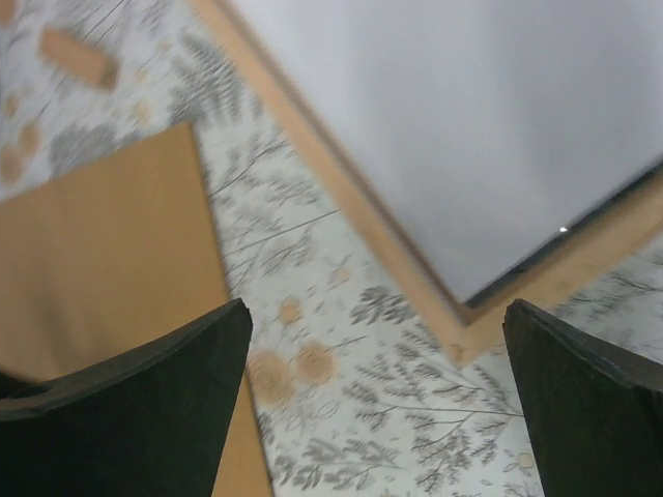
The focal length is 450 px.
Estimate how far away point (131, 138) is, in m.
0.340
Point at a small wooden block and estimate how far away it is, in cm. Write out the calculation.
Location: (79, 57)
Endpoints: (70, 74), (86, 43)
Size in pixels = √((86 - 70)² + (74 - 43)²) = 35 px
Actual size ≈ 2.6 cm
Distance from the camera = focal length × actual size / size in pixels = 450 × 2.6 / 35 = 33.4 cm
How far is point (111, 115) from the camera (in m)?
0.346
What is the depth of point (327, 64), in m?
0.266
